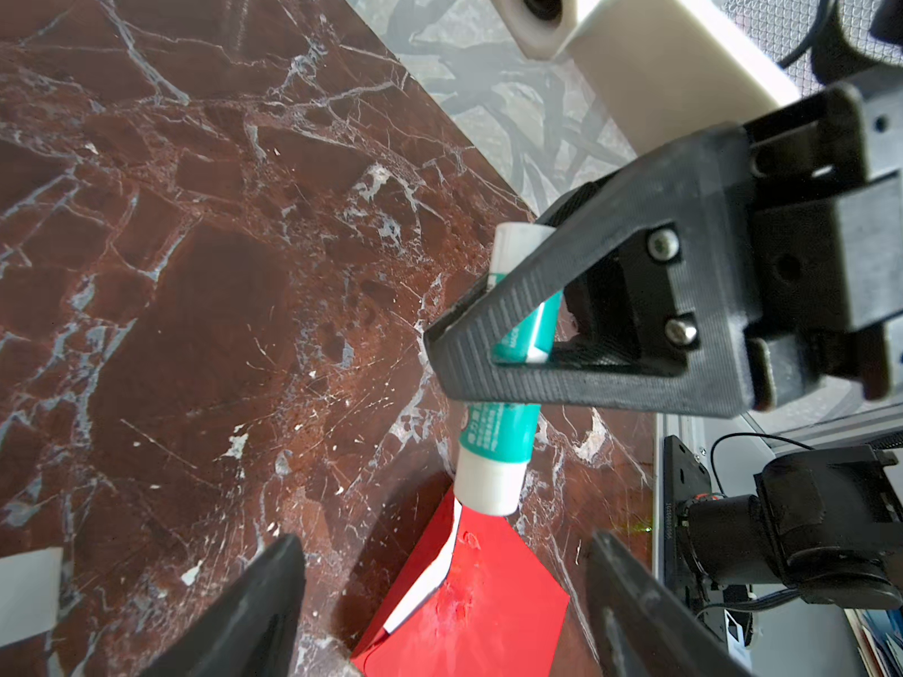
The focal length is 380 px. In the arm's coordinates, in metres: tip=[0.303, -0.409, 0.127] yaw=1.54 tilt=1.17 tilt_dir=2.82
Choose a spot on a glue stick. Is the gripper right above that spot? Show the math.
Glue stick: pixel (501, 429)
Going straight down, the gripper lands at: (304, 583)
Error right in the image ≈ 0.012 m
Error up in the image ≈ 0.029 m
Image right, in the arm's axes = (cos(yaw), sin(yaw)) = (cos(1.54), sin(1.54)) = (0.031, 1.000)
Image up, in the arm's axes = (-sin(yaw), cos(yaw)) = (-1.000, 0.031)
Move = error right × image right + error up × image up = 0.012 × (0.031, 1.000) + 0.029 × (-1.000, 0.031) = (-0.029, 0.013) m
Goal = tip + move = (0.303, -0.409) + (-0.029, 0.013) = (0.274, -0.396) m
Distance to move = √((-0.029)² + 0.013²) = 0.032 m
Lined up (within 0.02 m)? 0.032 ≥ 0.02, so no
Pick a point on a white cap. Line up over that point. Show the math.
White cap: pixel (490, 480)
Going straight down, the gripper lands at: (304, 583)
Error right in the image ≈ 0.015 m
Error up in the image ≈ 0.018 m
Image right, in the arm's axes = (cos(yaw), sin(yaw)) = (cos(1.54), sin(1.54)) = (0.031, 1.000)
Image up, in the arm's axes = (-sin(yaw), cos(yaw)) = (-1.000, 0.031)
Move = error right × image right + error up × image up = 0.015 × (0.031, 1.000) + 0.018 × (-1.000, 0.031) = (-0.018, 0.016) m
Goal = tip + move = (0.303, -0.409) + (-0.018, 0.016) = (0.285, -0.393) m
Distance to move = √((-0.018)² + 0.016²) = 0.024 m
Lined up to begin with (within 0.02 m)? 0.024 ≥ 0.02, so no
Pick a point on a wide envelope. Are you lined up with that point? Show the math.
Wide envelope: pixel (471, 612)
Going straight down, the gripper lands at: (304, 583)
Error right in the image ≈ 0.094 m
Error up in the image ≈ -0.009 m
Image right, in the arm's axes = (cos(yaw), sin(yaw)) = (cos(1.54), sin(1.54)) = (0.031, 1.000)
Image up, in the arm's axes = (-sin(yaw), cos(yaw)) = (-1.000, 0.031)
Move = error right × image right + error up × image up = 0.094 × (0.031, 1.000) + (-0.009) × (-1.000, 0.031) = (0.012, 0.094) m
Goal = tip + move = (0.303, -0.409) + (0.012, 0.094) = (0.315, -0.315) m
Distance to move = √(0.012² + 0.094²) = 0.095 m
Lined up (within 0.02 m)? 0.095 ≥ 0.02, so no
